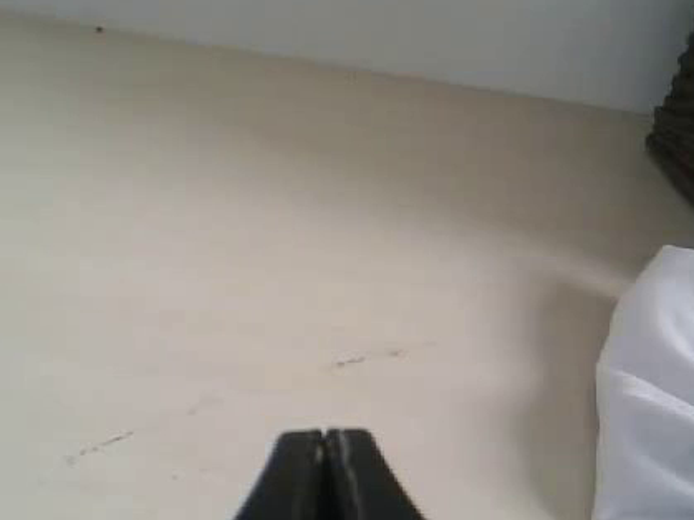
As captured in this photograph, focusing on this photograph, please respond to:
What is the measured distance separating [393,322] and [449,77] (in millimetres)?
330

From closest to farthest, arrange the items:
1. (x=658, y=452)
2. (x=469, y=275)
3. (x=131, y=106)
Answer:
(x=658, y=452) < (x=469, y=275) < (x=131, y=106)

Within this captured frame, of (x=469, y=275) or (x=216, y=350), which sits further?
(x=469, y=275)

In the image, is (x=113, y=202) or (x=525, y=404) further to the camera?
(x=113, y=202)

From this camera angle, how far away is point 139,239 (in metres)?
0.444

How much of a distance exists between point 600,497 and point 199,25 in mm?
502

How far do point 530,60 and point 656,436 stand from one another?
0.408m

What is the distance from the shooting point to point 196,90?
61.3 cm

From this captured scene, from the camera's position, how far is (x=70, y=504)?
0.300m

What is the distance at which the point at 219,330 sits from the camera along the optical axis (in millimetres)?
392

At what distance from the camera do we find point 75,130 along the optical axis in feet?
1.755

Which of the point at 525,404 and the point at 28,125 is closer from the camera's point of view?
the point at 525,404

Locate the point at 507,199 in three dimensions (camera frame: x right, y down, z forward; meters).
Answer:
(0.105, -0.039, 0.538)

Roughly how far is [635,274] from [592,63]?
9.69 inches

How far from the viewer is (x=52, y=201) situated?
1.516 feet

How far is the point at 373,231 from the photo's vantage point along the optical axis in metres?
0.485

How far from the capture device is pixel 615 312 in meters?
0.418

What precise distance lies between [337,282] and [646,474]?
181 millimetres

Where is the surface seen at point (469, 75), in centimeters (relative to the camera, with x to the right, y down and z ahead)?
(10.1, -15.2, 68.1)

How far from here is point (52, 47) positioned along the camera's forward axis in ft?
2.096

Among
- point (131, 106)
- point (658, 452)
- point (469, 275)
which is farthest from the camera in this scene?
point (131, 106)

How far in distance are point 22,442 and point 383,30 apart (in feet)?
1.504

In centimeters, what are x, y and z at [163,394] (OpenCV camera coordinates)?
(-8.0, 5.9, 35.3)
